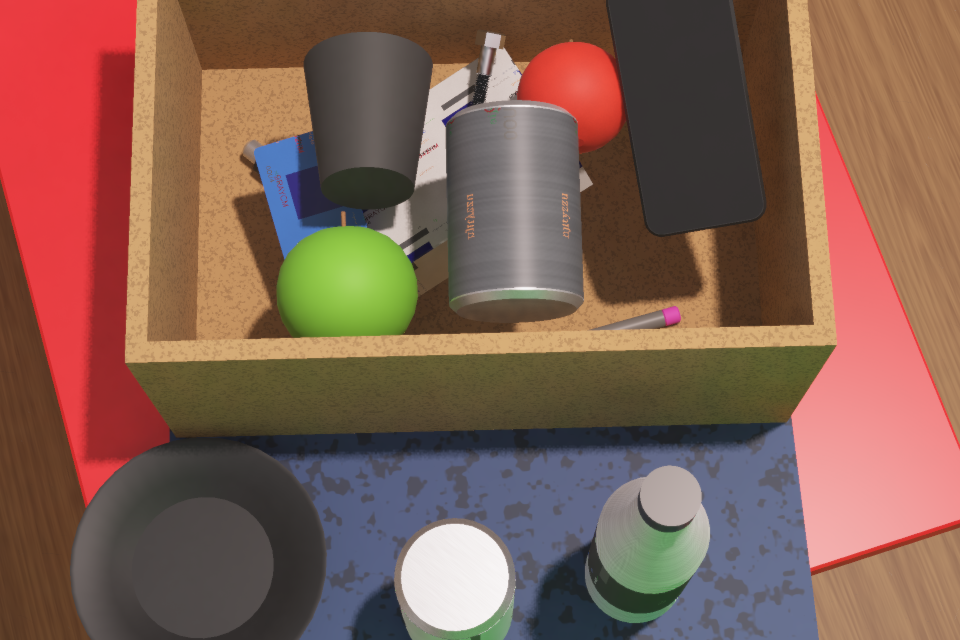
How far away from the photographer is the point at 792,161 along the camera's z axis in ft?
3.378

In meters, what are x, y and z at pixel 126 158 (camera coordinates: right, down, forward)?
(-0.231, -0.105, 1.190)

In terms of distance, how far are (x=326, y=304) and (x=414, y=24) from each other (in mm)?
229

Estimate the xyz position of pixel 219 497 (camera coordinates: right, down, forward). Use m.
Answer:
(-0.160, 0.109, 1.119)

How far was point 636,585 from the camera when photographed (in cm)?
97.3

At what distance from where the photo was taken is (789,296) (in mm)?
1050

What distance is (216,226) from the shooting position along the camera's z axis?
3.847ft

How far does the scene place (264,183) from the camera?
1.103 m

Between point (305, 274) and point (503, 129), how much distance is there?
0.139 m

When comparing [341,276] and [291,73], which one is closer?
[341,276]

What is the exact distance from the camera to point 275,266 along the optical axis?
1.164 metres

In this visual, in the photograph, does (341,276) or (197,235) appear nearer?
(341,276)

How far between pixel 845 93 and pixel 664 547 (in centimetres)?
106.4

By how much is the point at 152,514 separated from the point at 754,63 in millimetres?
470

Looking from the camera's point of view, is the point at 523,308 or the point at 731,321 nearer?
the point at 523,308

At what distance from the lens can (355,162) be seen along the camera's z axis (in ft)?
3.364

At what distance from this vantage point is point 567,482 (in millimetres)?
1125
